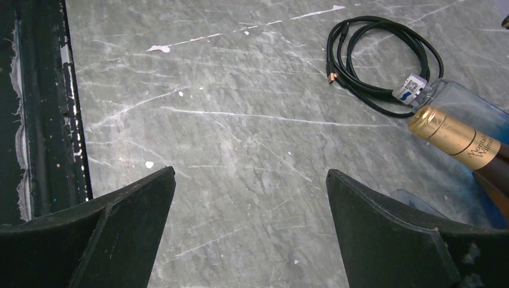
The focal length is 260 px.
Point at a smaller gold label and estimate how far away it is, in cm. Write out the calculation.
Position in the image: (479, 152)
Opposite edges: (470, 143), (489, 161)
Apparent size = √((489 - 470)² + (161 - 143)²) = 26 px
Actual size ≈ 2.1 cm
Distance from the camera = focal length × actual size / apparent size = 260 × 2.1 / 26 = 21.0 cm
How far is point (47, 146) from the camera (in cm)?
32.8
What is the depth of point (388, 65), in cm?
40.7
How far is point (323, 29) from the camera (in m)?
0.419
